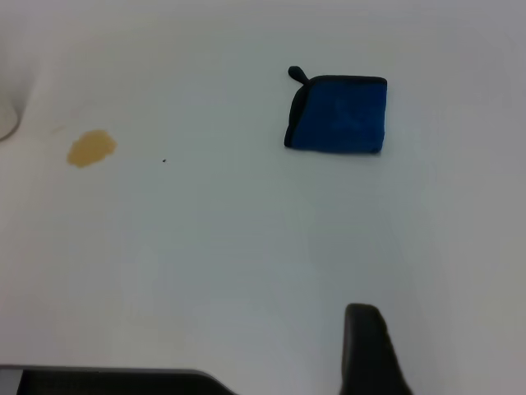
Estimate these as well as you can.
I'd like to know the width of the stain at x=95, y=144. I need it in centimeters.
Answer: The breadth of the stain at x=95, y=144 is about 5.5 cm.
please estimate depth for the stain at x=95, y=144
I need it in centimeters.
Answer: In camera coordinates, the stain at x=95, y=144 has a depth of 62.0 cm.
